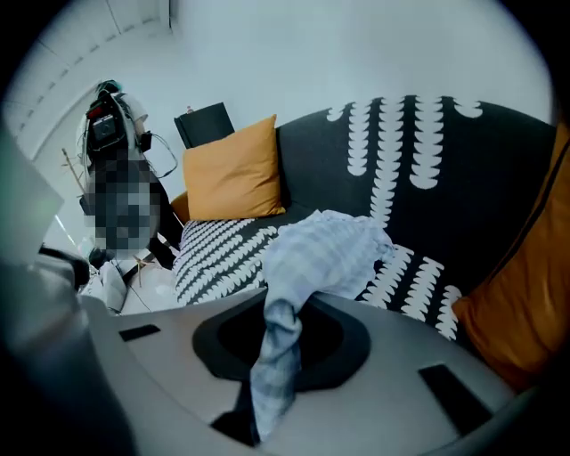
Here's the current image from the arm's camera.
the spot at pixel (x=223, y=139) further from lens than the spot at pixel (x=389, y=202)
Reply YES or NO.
YES

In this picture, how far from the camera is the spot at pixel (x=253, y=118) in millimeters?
roughly 605 millimeters

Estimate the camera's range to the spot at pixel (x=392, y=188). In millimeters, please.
roughly 212 millimeters

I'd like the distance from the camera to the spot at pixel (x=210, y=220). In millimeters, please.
roughly 632 millimeters

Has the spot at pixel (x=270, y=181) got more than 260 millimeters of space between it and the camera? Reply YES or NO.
YES

